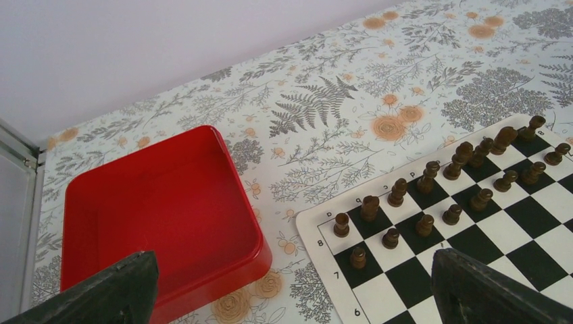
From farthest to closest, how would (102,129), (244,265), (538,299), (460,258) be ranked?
(102,129)
(244,265)
(460,258)
(538,299)

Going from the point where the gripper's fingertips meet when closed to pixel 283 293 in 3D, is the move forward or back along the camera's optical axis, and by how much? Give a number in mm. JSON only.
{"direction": "forward", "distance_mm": 194}

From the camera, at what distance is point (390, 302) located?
0.27 metres

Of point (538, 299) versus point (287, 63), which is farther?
point (287, 63)

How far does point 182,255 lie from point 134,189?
12.3cm

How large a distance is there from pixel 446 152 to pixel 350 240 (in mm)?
169

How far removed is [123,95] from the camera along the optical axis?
0.49 meters

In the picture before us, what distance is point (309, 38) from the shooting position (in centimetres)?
54.4

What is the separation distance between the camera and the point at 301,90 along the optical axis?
0.46 metres

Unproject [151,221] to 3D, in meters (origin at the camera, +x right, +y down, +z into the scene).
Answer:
(-0.165, 0.072, 0.352)

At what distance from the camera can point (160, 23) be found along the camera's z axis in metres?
0.44

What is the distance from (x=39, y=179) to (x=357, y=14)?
24.38 inches

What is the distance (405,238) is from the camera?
0.999 feet

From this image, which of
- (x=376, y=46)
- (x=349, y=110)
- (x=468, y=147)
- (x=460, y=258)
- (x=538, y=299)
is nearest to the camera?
(x=538, y=299)

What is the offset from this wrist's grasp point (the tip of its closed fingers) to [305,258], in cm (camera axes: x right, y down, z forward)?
(1.6, 6.7, 21.2)

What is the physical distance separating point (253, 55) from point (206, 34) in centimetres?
9.3

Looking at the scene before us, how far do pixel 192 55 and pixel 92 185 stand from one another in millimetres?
266

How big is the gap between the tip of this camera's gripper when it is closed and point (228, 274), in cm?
18.3

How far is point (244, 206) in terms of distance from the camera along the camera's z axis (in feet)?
1.14

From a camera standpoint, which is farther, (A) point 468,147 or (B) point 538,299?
(A) point 468,147

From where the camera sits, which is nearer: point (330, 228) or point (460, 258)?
point (460, 258)

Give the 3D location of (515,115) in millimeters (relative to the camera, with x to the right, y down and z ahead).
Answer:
(301, -60, 381)

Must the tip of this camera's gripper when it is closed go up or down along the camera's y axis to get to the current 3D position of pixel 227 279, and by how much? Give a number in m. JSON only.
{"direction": "down", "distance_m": 0.072}

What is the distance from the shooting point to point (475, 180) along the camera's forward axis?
1.094 ft

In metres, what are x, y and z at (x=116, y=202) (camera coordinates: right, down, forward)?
(-0.221, 0.053, 0.375)

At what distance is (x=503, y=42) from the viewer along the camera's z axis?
47.0 centimetres

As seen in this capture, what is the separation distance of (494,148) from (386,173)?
0.13m
